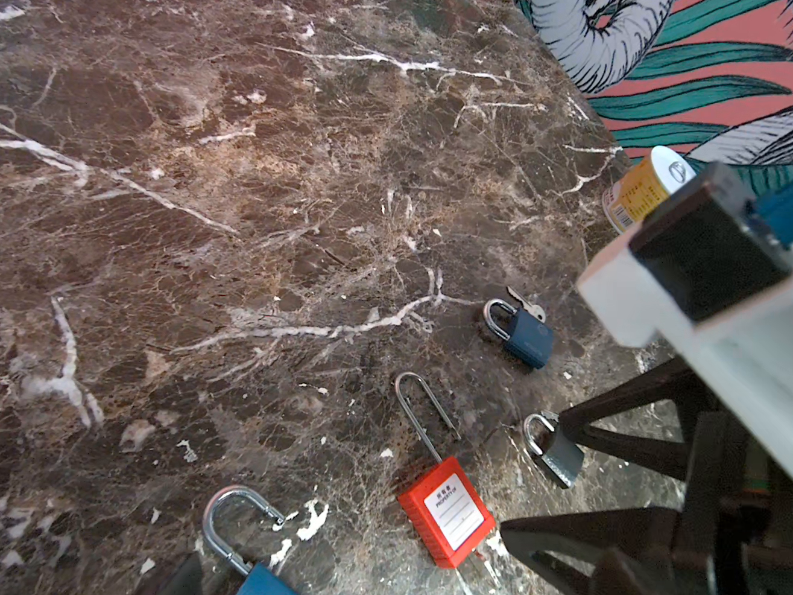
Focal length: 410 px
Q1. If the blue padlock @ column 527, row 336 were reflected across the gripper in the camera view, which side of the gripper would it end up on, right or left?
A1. Left.

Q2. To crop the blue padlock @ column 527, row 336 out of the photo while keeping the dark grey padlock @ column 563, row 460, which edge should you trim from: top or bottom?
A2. Top.

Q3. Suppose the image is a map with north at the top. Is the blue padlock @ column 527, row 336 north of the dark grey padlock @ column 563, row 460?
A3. Yes.

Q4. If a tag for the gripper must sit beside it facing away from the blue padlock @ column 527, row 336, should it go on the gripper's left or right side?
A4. Left.

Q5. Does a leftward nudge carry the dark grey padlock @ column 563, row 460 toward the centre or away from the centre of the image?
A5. Toward the centre.

